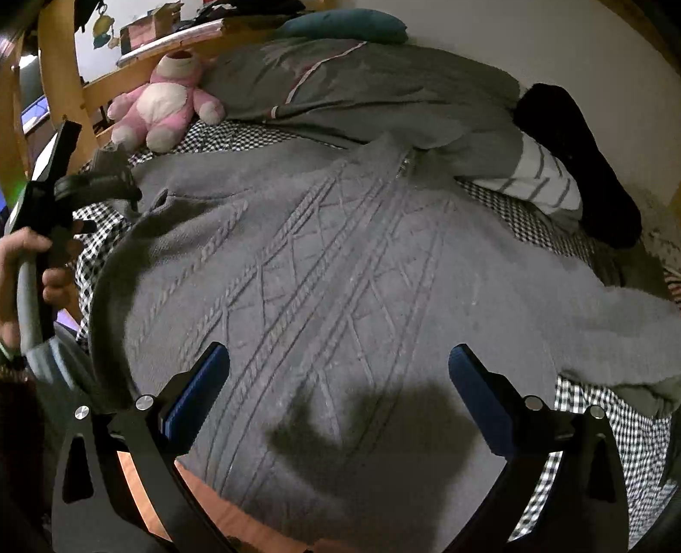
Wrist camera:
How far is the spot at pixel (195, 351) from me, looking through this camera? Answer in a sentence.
Seen from the camera, the spot at pixel (195, 351) lies at a depth of 8.4 in.

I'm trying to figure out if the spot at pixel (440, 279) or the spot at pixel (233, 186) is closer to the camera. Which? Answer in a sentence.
Depth-wise, of the spot at pixel (440, 279) and the spot at pixel (233, 186), the nearer is the spot at pixel (440, 279).

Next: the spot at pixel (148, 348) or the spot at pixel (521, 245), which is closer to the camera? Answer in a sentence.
From the camera's viewpoint, the closer of the spot at pixel (148, 348) and the spot at pixel (521, 245) is the spot at pixel (148, 348).

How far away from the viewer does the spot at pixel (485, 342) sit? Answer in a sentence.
The depth of the spot at pixel (485, 342) is 9.4 in.

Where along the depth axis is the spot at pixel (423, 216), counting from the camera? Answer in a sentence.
The distance between the lens and the spot at pixel (423, 216) is 13.3 in.

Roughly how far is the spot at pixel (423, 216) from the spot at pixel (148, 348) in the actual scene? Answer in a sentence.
The 3D distance between the spot at pixel (423, 216) and the spot at pixel (148, 348) comes to 14.5 in.

